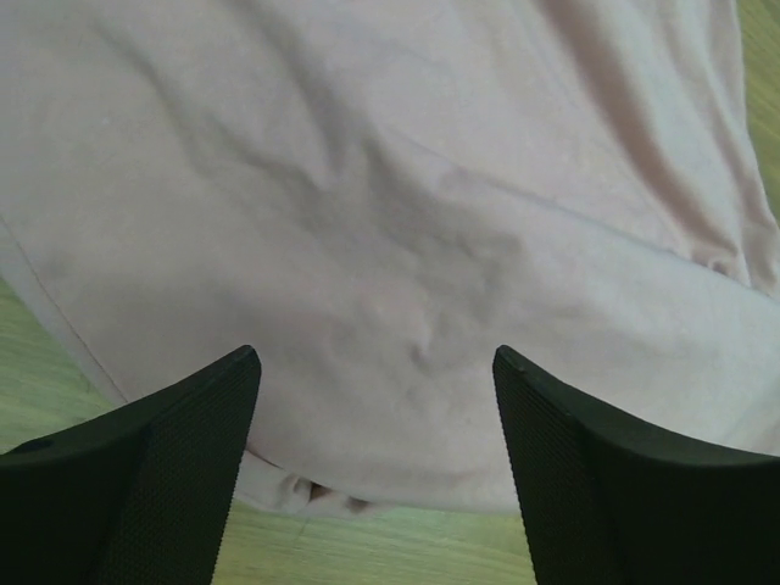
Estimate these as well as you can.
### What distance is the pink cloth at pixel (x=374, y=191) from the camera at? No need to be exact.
22 cm.

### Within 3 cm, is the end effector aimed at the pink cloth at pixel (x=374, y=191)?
Yes.

